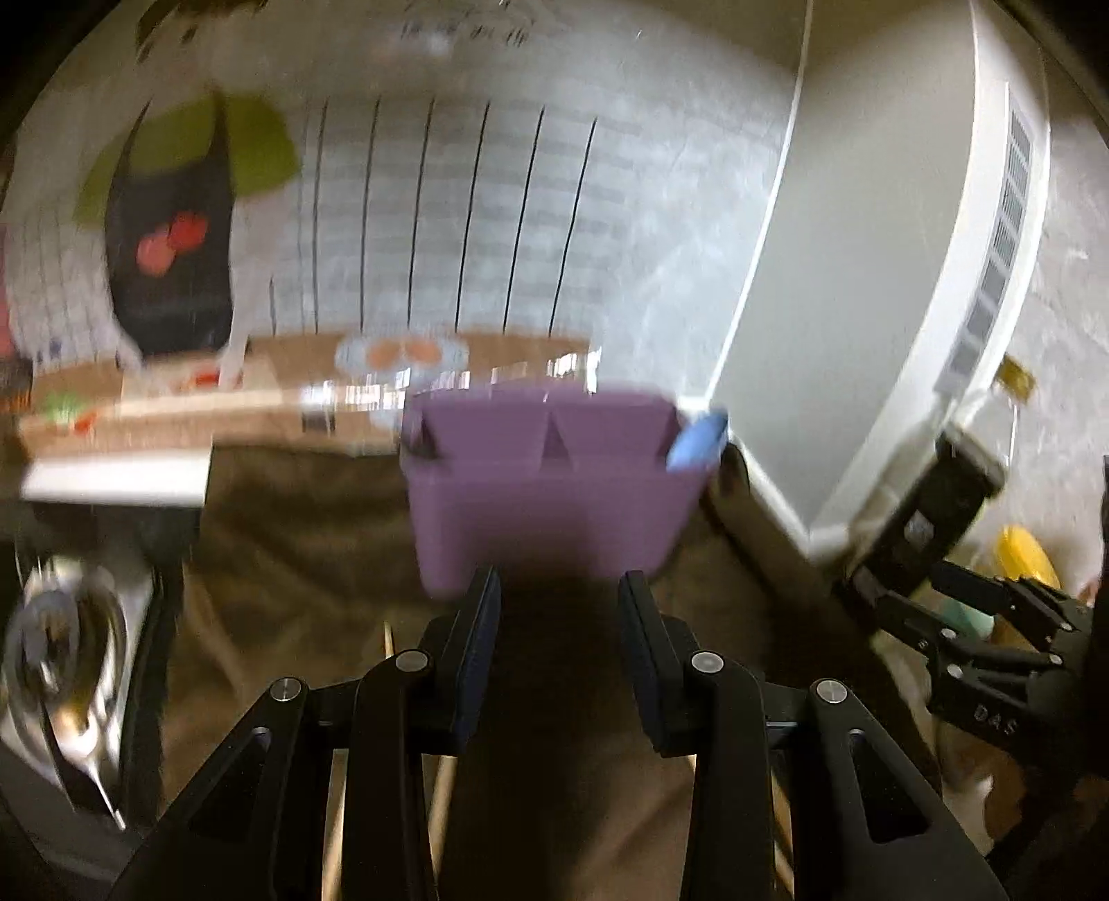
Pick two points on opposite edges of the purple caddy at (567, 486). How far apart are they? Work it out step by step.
Physical span ≈ 13.4 cm
Edge pixels: (556, 381), (578, 575)
Span in pixels = sqrt((578 - 556)^2 + (575 - 381)^2) = 195 px
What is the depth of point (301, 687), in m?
0.068
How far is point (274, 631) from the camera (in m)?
0.209
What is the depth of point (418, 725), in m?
0.066
